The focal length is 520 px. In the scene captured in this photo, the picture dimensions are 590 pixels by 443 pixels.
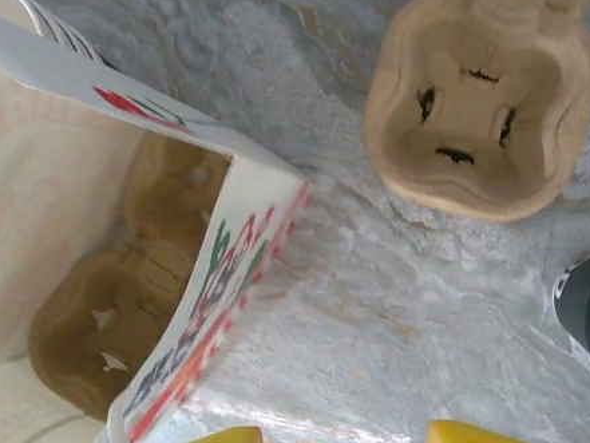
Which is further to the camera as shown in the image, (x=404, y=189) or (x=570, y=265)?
(x=570, y=265)

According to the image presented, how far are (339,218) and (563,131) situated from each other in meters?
0.183

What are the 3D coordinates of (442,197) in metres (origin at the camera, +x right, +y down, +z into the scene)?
(0.072, -0.012, 0.250)

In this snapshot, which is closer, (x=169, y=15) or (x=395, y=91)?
(x=395, y=91)

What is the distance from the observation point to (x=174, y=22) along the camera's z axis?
0.412m

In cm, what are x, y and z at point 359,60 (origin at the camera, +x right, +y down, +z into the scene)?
(4.8, -11.8, 38.9)

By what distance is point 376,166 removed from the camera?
0.843ft

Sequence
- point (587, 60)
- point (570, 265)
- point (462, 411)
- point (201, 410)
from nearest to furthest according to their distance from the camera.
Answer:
point (587, 60) < point (570, 265) < point (462, 411) < point (201, 410)

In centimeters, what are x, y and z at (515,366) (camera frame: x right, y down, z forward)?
(16.4, 10.7, 37.0)

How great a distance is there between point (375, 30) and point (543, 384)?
29.1 centimetres

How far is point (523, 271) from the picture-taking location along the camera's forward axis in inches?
14.54

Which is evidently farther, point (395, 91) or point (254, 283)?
point (254, 283)

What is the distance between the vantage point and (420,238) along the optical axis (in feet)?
1.253

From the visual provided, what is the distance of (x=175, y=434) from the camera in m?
0.414

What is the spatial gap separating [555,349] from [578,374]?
2.5 cm

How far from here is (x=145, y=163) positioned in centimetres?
37.8

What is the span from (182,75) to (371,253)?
0.197 meters

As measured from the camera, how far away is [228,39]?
40.5cm

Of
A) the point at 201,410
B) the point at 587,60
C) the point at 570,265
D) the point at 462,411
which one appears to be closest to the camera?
the point at 587,60

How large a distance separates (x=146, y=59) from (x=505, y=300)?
1.070 ft

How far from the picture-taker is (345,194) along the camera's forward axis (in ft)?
1.282

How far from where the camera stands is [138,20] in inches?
16.40

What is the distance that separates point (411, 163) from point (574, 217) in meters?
0.177
